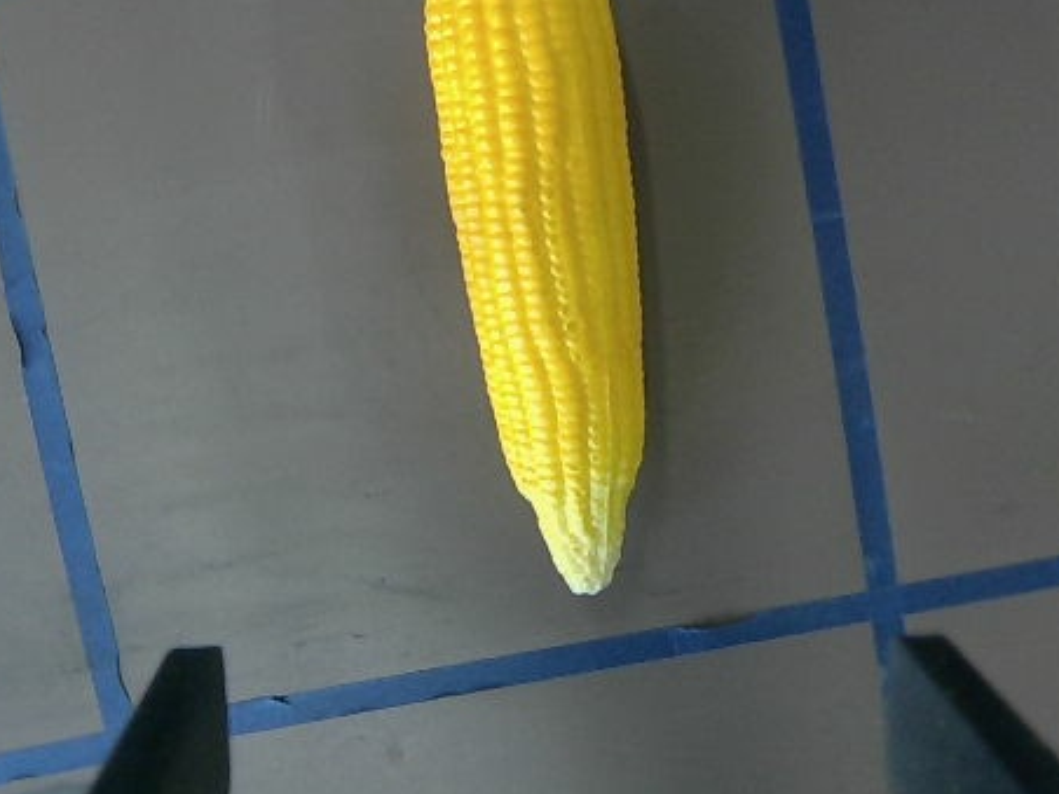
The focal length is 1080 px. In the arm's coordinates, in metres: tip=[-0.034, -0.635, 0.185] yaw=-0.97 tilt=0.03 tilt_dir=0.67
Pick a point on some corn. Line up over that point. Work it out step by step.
Corn: at (521, 45)
Spot straight below the gripper: (510, 449)
Offset right in the image: about 0.004 m
Offset up in the image: about 0.106 m
Image right, in the arm's axes = (cos(yaw), sin(yaw)) = (cos(-0.97), sin(-0.97)) = (0.565, -0.825)
Image up, in the arm's axes = (-sin(yaw), cos(yaw)) = (0.825, 0.565)
Move = offset right * image right + offset up * image up = 0.004 * (0.565, -0.825) + 0.106 * (0.825, 0.565) = (0.090, 0.057) m
Target = tip + move = (-0.034, -0.635) + (0.090, 0.057) = (0.056, -0.578) m
Distance to move = sqrt(0.090^2 + 0.057^2) = 0.107 m
Lined up before the move (within 0.02 m)? 0.107 >= 0.02, so no
